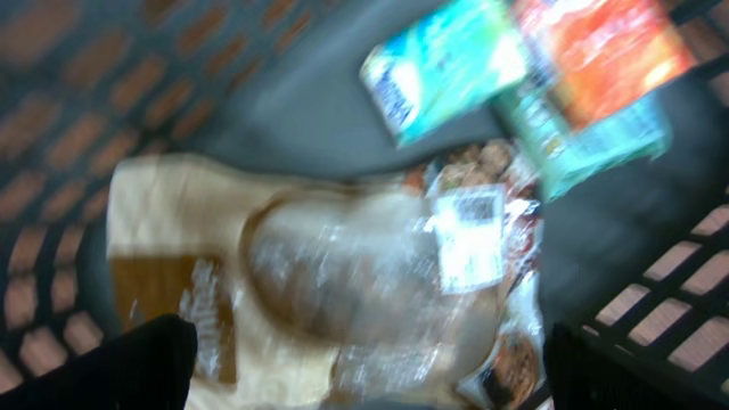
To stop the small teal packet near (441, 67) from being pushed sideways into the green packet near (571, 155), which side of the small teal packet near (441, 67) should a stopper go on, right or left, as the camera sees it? right
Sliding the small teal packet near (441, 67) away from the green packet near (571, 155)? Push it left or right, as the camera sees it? left
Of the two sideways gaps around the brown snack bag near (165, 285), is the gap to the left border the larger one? no
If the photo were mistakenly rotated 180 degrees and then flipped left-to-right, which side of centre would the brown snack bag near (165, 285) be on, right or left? left
